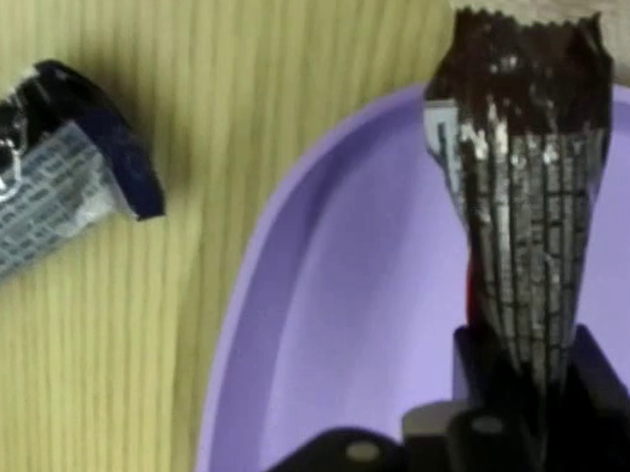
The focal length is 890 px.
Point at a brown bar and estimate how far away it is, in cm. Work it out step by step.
Pixel: (533, 191)
Edges: (502, 357), (523, 23)
Apparent size = √((523 − 502)² + (357 − 23)²) = 335 px
True size ≈ 5.4 cm
Depth = focal length × true size ÷ apparent size = 890 × 5.4 ÷ 335 = 14.3 cm
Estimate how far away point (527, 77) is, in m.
0.138
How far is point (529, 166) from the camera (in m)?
0.140
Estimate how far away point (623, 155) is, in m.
0.238
